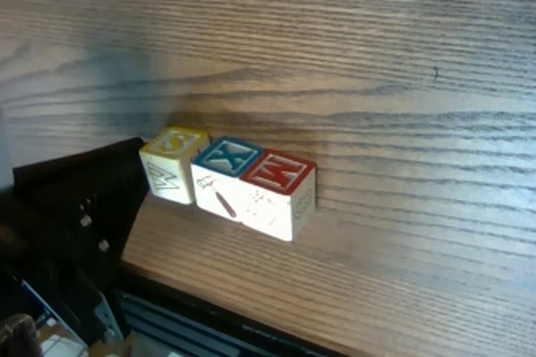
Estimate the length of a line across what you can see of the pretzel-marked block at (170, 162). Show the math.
Real size ≈ 4.1 cm
Edges: (161, 196), (180, 127)
Apparent size = √((180 − 161)² + (196 − 127)²) = 72 px
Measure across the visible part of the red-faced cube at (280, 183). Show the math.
Real size ≈ 4.1 cm
Edges: (265, 232), (290, 155)
Apparent size = √((290 − 265)² + (232 − 155)²) = 81 px
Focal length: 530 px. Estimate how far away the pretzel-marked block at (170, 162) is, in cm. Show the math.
Distance = focal length × real size / apparent size = 530 × 4.1 / 72 = 30.2 cm
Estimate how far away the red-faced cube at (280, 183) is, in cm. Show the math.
Distance = focal length × real size / apparent size = 530 × 4.1 / 81 = 26.8 cm
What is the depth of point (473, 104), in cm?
21.0
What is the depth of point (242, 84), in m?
0.267
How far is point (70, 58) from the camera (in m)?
0.330
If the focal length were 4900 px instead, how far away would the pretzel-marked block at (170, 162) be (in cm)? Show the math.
Distance = focal length × real size / apparent size = 4900 × 4.1 / 72 = 279.0 cm
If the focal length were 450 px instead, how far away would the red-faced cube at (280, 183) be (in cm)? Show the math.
Distance = focal length × real size / apparent size = 450 × 4.1 / 81 = 22.8 cm
